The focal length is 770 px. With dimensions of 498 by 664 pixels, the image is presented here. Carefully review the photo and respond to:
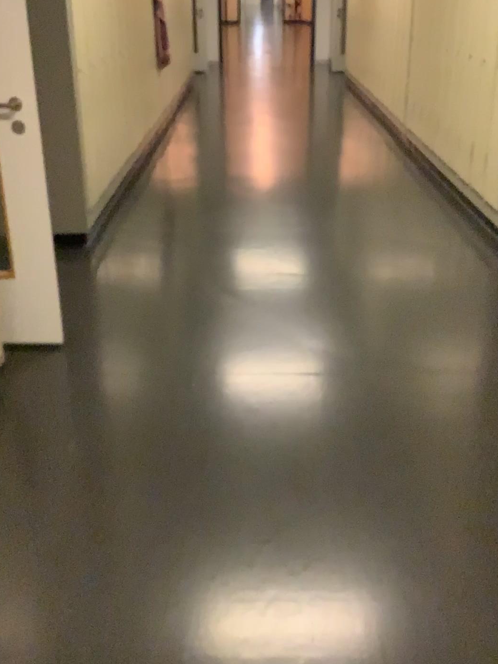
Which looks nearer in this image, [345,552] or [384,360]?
[345,552]

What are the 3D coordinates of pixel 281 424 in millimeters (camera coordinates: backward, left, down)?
(-2644, -111, 314)

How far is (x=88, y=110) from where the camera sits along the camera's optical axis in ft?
14.2

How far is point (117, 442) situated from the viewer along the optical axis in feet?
8.36

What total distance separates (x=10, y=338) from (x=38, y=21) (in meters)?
1.59

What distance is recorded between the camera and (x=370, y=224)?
15.4 ft

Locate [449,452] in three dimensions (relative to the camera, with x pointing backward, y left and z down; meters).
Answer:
(-2.48, -0.64, 0.38)

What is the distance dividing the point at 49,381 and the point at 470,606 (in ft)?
5.61

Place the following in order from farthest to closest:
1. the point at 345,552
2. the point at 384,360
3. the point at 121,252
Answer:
the point at 121,252 → the point at 384,360 → the point at 345,552

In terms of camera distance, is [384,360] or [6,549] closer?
[6,549]

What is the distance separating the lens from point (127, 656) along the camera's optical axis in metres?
1.77

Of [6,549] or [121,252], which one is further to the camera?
[121,252]

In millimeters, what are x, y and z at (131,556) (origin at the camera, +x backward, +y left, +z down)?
(-2057, 308, 586)

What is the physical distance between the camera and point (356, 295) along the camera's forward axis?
12.0 ft

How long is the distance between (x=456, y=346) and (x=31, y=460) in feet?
5.66

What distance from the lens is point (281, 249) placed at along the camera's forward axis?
4.27 m

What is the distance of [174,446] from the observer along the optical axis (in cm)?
253

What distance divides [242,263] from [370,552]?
2.25 metres

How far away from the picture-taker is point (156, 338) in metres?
3.25

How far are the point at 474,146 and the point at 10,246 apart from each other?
3.01 meters

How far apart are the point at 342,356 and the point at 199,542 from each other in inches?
47.1

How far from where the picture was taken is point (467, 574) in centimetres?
199

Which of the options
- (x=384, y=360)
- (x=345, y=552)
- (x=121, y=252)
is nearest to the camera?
(x=345, y=552)
